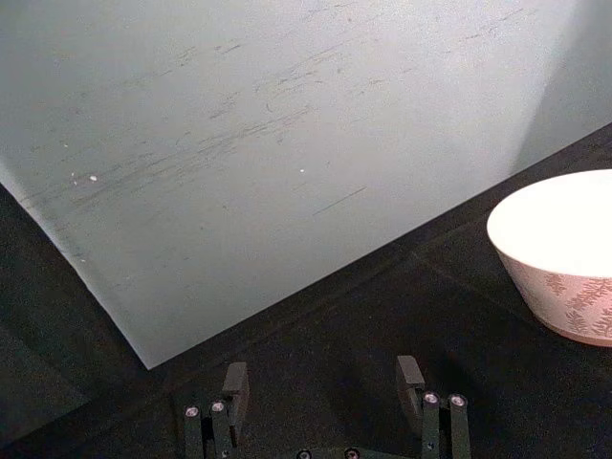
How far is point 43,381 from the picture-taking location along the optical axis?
56.3 centimetres

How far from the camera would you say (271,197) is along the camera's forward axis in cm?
72.1

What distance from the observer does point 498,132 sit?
83.5 centimetres

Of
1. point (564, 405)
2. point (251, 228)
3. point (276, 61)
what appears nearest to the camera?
point (564, 405)

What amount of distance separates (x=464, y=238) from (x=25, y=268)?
624 millimetres

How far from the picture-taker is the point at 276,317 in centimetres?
40.7

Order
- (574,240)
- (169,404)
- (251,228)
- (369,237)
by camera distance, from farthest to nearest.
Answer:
(369,237) > (251,228) > (169,404) > (574,240)

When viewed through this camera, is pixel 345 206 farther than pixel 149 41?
Yes

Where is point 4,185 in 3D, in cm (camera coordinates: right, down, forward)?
(-47.2, -6.0, 58.0)

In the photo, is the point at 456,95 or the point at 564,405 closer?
the point at 564,405

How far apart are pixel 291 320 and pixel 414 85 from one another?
21.97 inches

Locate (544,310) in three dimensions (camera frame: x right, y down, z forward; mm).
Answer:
(165, 60, 260)

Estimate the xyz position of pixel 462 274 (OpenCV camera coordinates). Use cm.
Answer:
(14.2, 4.7, 34.6)

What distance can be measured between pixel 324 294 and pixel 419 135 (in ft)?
1.63

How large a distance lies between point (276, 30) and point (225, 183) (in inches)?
10.90

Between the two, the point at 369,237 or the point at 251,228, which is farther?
the point at 369,237

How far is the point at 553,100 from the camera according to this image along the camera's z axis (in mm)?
855

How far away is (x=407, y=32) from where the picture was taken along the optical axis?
70.3 cm

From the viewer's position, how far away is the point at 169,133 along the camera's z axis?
63.3cm

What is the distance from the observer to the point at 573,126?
897mm

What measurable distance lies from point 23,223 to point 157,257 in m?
0.21

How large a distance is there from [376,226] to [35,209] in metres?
0.62

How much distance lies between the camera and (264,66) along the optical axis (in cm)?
64.5
